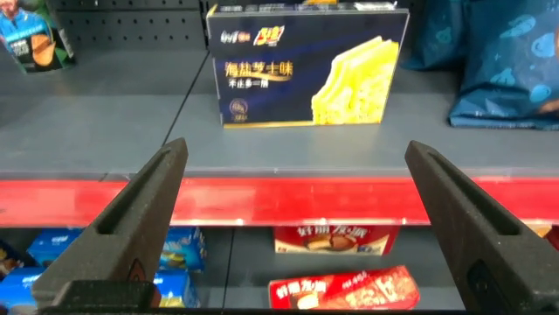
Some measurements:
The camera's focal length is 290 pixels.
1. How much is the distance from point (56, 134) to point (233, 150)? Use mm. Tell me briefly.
The distance separating point (56, 134) and point (233, 150) is roughly 184mm.
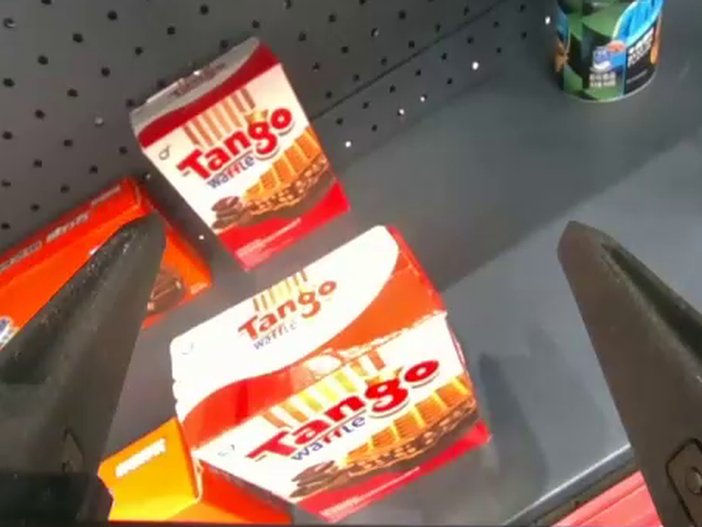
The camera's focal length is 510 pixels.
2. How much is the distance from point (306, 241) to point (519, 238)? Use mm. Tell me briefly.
The distance separating point (306, 241) and point (519, 238) is roughly 157mm.
